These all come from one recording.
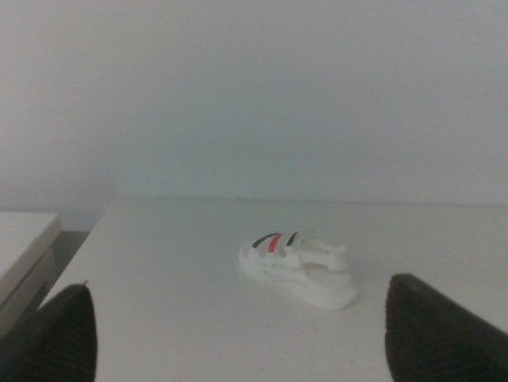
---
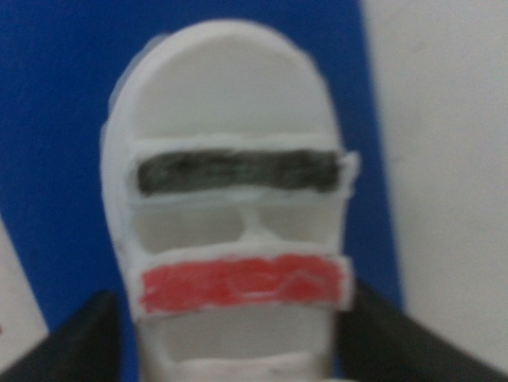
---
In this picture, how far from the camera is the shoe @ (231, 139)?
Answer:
10.5 centimeters
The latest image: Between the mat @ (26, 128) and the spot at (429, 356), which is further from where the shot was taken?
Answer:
the mat @ (26, 128)
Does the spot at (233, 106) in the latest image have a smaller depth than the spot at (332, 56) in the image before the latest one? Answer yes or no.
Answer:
yes
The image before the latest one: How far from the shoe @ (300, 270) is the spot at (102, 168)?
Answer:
34.3 centimeters
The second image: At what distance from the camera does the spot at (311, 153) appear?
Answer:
10.8 centimeters
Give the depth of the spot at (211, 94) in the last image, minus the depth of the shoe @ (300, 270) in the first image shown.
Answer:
-37.0 centimeters
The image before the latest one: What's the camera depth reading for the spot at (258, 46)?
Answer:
59.9 centimeters
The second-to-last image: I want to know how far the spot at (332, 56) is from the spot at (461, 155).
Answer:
21.7 centimeters
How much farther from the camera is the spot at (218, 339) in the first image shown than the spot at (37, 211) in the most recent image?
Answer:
28.6 centimeters
